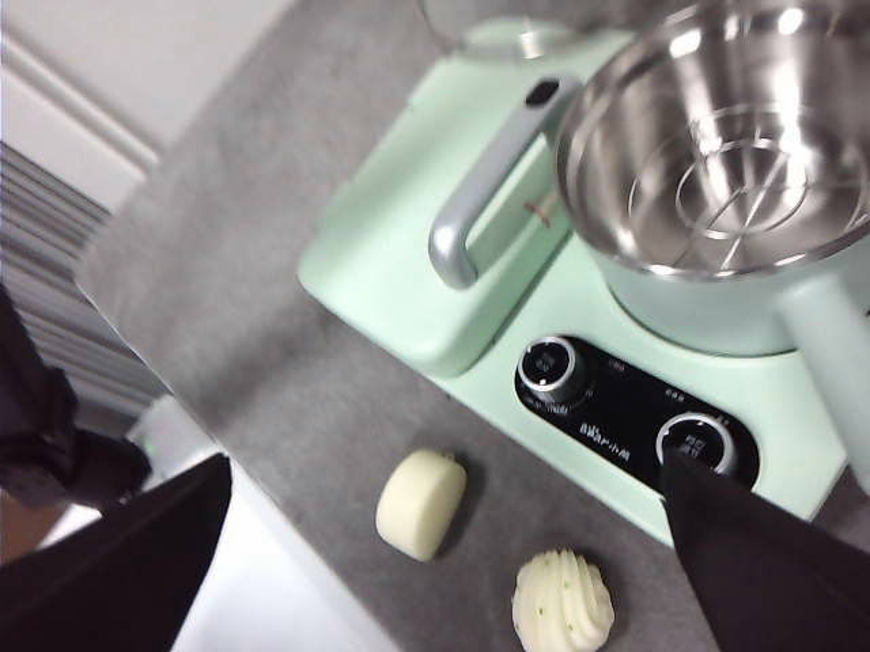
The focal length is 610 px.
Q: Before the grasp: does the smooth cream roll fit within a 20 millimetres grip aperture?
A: no
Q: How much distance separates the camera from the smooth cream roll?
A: 368 millimetres
